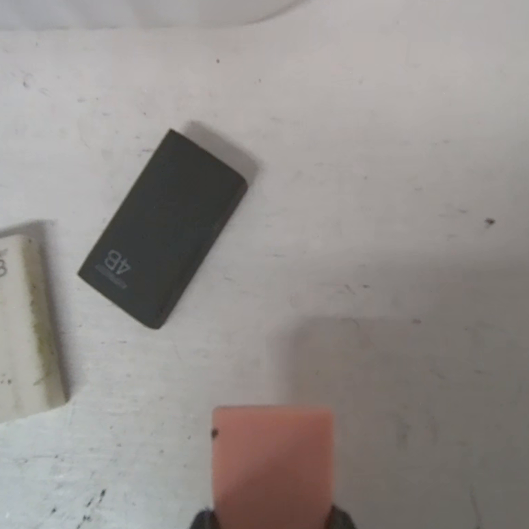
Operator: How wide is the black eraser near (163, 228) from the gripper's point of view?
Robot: Approximately 2.6 cm
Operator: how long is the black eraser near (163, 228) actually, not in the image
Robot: Approximately 4.5 cm
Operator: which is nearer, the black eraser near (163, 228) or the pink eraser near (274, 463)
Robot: The pink eraser
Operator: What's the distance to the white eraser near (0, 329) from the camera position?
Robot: Approximately 12.0 cm
